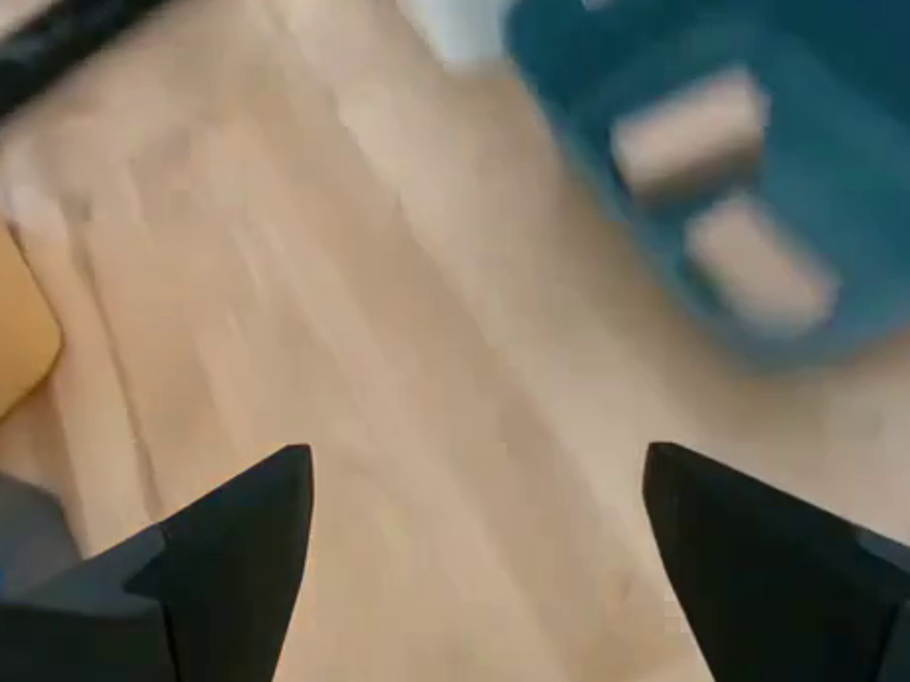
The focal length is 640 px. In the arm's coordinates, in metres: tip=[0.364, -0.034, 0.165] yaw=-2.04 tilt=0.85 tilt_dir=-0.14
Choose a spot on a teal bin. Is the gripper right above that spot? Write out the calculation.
Teal bin: pixel (897, 180)
Spot straight below the gripper: (583, 571)
Gap right in the picture: about 0.147 m
Gap up in the picture: about 0.153 m
Picture right, in the arm's axes = (cos(yaw), sin(yaw)) = (cos(-2.04), sin(-2.04)) = (-0.452, -0.892)
Picture up, in the arm's axes = (-sin(yaw), cos(yaw)) = (0.892, -0.452)
Move = gap right * picture right + gap up * picture up = 0.147 * (-0.452, -0.892) + 0.153 * (0.892, -0.452) = (0.070, -0.200) m
Target = tip + move = (0.364, -0.034) + (0.070, -0.200) = (0.434, -0.234) m
Distance to move = sqrt(0.070^2 + (-0.200)^2) = 0.212 m
Lined up (within 0.02 m)? 0.212 >= 0.02, so no
